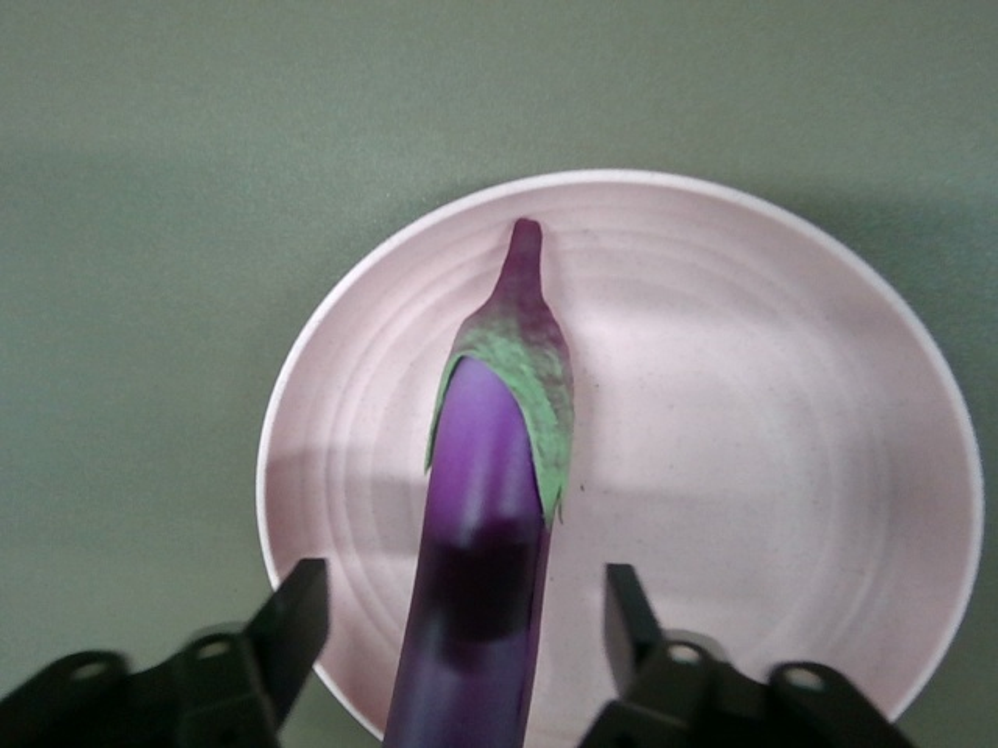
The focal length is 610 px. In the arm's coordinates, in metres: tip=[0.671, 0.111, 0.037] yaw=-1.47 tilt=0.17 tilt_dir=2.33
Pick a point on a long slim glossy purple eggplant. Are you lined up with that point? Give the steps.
Long slim glossy purple eggplant: at (484, 544)
Where the gripper would land: (466, 609)
Offset right in the image ~ 0.006 m
Offset up in the image ~ 0.021 m
Image right, in the arm's axes = (cos(yaw), sin(yaw)) = (cos(-1.47), sin(-1.47)) = (0.101, -0.995)
Image up, in the arm's axes = (-sin(yaw), cos(yaw)) = (0.995, 0.101)
Move = offset right * image right + offset up * image up = 0.006 * (0.101, -0.995) + 0.021 * (0.995, 0.101) = (0.022, -0.004) m
Target = tip + move = (0.671, 0.111) + (0.022, -0.004) = (0.693, 0.107) m
Distance to move = sqrt(0.022**2 + (-0.004)**2) = 0.022 m
Lined up (within 0.02 m)? 0.022 >= 0.02, so no
